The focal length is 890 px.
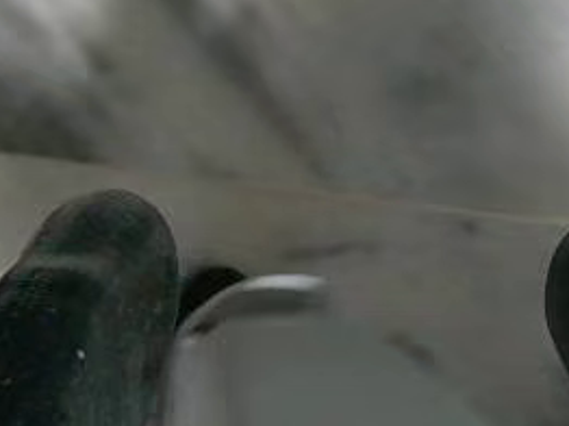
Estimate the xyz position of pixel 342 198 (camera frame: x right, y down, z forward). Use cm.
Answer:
(4.1, -1.1, 63.9)

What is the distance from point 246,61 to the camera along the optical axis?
636mm

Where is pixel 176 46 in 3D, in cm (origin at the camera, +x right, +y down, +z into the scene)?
(-7.6, -12.0, 63.4)

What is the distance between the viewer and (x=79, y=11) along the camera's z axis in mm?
630

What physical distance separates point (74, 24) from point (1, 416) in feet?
1.972

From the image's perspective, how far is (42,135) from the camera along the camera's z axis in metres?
0.627

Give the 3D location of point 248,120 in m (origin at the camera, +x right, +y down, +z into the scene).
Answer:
(-0.025, -0.067, 0.636)

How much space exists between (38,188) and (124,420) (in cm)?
57.1

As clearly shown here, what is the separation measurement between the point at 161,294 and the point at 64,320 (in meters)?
0.023

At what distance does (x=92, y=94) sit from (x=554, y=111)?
1.107 ft

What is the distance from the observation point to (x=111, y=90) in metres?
0.630

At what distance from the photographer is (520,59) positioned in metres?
0.653

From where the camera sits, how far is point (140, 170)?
0.630 m

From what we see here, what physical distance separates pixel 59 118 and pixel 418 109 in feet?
0.840

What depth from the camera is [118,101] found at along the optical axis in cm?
63.0

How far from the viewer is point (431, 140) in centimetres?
64.5

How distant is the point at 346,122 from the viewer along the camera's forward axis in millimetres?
640
